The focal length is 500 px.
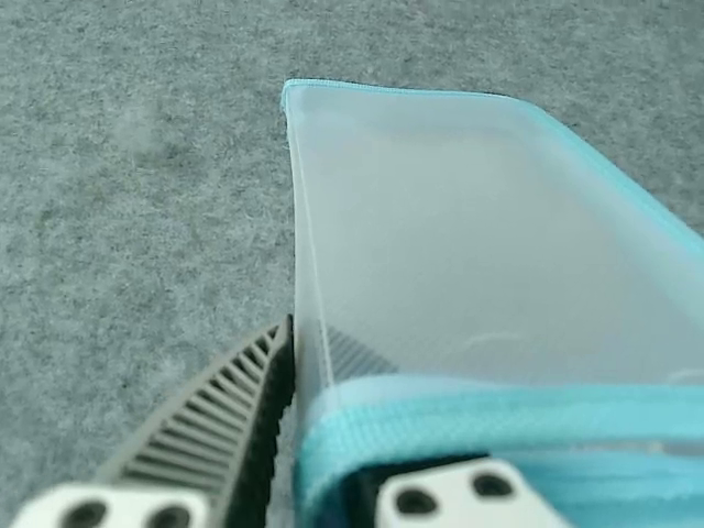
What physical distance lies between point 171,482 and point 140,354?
12.3 cm

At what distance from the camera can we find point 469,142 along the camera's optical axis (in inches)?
9.36

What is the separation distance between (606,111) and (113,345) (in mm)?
245

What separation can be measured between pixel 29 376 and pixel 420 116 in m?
0.200

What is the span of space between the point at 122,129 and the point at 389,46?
139 mm

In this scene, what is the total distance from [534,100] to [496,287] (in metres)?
0.106

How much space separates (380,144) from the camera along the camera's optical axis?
0.755 feet

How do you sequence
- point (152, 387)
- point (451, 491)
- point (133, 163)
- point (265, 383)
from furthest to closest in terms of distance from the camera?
1. point (133, 163)
2. point (152, 387)
3. point (265, 383)
4. point (451, 491)

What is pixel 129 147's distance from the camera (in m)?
0.230

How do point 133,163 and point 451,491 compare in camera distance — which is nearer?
point 451,491

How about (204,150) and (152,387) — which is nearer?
(152,387)

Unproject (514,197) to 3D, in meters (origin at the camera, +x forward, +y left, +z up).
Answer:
(0.223, -0.073, 0.032)

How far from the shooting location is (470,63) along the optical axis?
0.255 m

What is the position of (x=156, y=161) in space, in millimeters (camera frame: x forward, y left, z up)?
(227, 88, 49)

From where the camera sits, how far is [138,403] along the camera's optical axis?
18.3cm

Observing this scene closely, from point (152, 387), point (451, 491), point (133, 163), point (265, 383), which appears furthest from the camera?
point (133, 163)

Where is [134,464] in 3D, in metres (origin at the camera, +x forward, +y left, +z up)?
(0.081, 0.035, -0.032)

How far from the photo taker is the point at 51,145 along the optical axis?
0.755 ft

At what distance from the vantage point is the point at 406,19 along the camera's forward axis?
0.268 m

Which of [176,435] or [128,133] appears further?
[128,133]

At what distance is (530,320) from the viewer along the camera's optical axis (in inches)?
7.63

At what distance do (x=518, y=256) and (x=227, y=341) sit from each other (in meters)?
0.123

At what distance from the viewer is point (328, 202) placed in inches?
8.28
